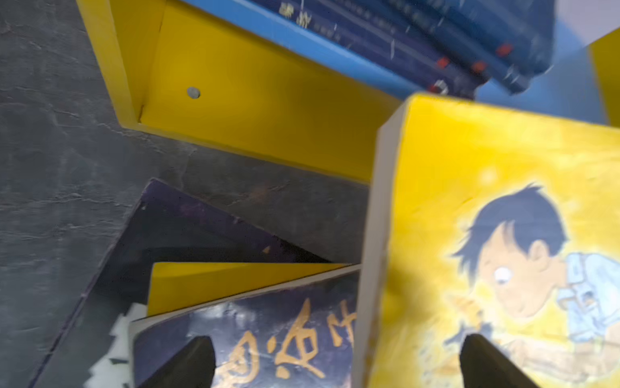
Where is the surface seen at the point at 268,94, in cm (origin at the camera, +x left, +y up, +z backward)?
(3.8, 8.7, -26.3)

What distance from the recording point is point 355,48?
130 mm

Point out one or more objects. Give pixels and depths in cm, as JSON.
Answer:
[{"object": "dark books", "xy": [276, 361], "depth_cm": 15.9}, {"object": "navy books", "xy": [423, 15], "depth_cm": 10.9}]

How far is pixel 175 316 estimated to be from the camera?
0.138 metres

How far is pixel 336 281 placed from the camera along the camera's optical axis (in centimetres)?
18.5

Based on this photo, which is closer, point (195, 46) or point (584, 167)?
point (584, 167)

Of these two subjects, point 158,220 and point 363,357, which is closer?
point 363,357

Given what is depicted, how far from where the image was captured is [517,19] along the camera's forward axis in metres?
0.116

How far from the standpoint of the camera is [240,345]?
0.495 ft

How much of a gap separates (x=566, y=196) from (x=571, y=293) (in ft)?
0.131

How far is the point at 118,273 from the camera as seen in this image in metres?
0.161

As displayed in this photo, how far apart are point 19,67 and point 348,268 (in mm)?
259

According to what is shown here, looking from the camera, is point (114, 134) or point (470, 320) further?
point (114, 134)

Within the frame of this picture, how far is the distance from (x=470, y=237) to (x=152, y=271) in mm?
164

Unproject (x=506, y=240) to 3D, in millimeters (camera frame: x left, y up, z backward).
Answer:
(-82, -18, -106)

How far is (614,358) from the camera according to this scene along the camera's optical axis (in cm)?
10.4

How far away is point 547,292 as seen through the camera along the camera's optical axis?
107mm

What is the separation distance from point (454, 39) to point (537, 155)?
0.059m
